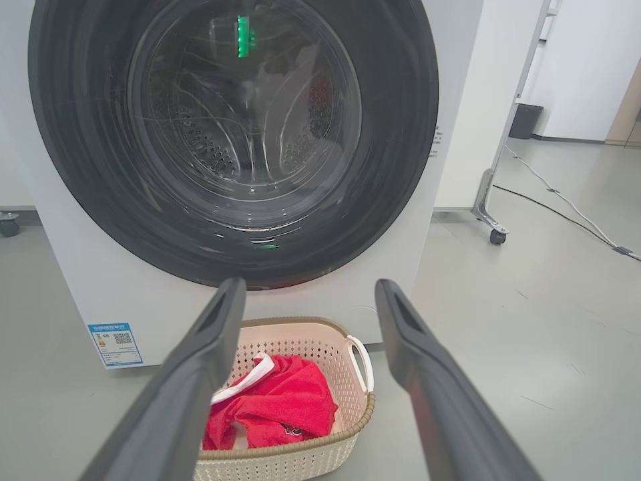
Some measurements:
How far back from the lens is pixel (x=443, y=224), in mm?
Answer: about 1368 mm
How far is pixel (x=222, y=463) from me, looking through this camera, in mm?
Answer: about 352 mm
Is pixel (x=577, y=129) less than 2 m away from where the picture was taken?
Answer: no
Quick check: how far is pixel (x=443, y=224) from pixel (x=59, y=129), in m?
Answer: about 1.287 m
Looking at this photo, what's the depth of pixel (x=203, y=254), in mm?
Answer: about 478 mm
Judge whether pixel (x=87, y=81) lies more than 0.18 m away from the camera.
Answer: yes
